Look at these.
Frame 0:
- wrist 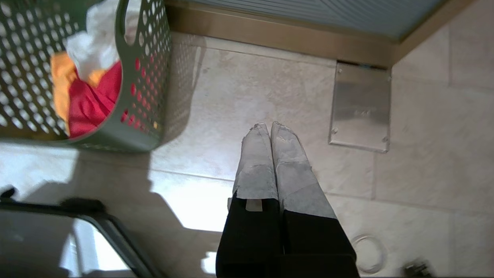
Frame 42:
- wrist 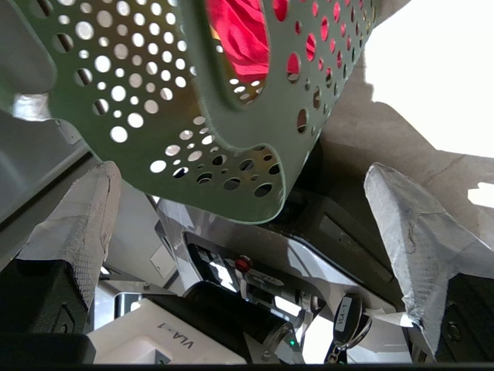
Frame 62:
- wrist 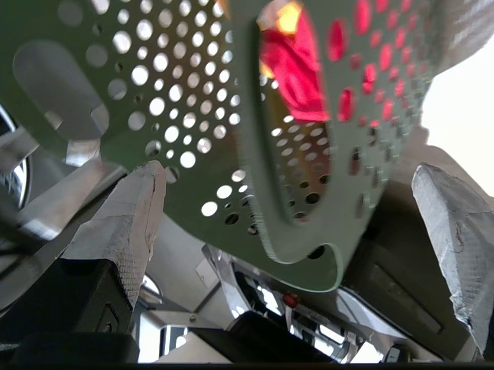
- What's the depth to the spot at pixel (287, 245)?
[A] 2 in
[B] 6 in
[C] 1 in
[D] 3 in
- B
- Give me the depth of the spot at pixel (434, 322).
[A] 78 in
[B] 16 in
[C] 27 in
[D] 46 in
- B
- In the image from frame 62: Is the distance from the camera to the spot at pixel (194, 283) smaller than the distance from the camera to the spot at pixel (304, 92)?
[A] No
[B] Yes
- A
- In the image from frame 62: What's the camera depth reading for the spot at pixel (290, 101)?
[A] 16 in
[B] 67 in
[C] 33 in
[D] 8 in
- A
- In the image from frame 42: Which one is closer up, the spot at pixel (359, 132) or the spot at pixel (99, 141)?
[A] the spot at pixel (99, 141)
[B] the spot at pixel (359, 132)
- A
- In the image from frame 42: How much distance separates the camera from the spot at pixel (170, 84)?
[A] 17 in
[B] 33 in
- A
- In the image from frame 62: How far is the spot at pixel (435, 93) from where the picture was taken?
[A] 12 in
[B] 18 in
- B
